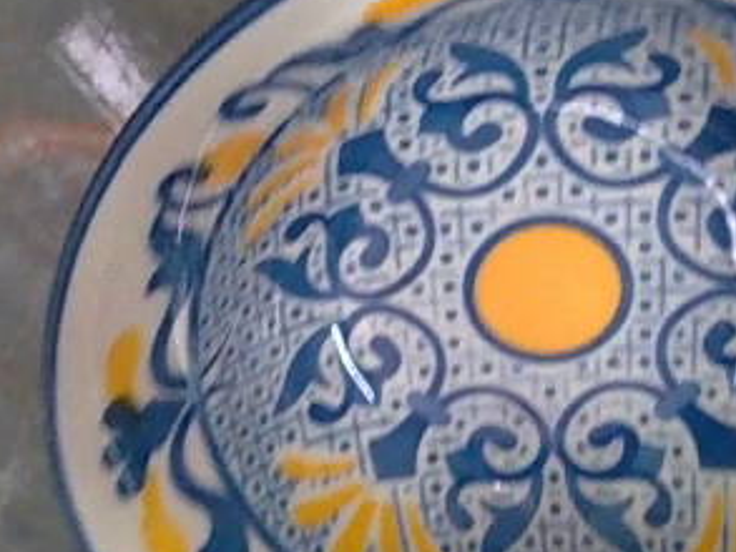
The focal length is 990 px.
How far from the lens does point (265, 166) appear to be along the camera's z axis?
0.129 meters

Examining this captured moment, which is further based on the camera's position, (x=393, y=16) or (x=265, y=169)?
(x=265, y=169)

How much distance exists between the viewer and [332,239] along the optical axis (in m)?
0.144

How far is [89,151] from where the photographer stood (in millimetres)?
157

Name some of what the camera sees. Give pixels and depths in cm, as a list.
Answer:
- blue-and-yellow bowl (551,292): 14.9 cm

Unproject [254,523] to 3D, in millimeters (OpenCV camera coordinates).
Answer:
(-16, 34, 139)

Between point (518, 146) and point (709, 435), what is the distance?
0.169 ft

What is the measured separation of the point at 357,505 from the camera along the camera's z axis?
0.148 meters

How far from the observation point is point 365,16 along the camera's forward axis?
9.9 cm

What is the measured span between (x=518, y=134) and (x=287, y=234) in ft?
0.117

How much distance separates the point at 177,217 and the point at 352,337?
40 millimetres

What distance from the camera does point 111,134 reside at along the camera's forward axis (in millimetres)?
156

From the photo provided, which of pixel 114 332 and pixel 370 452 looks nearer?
pixel 114 332

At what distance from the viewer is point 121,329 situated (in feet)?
0.401

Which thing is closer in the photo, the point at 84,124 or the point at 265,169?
the point at 265,169

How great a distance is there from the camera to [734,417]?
0.477ft

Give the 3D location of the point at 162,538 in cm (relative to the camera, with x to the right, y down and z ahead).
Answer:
(-2.6, 3.3, 12.9)

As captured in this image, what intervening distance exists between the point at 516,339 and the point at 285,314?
36mm
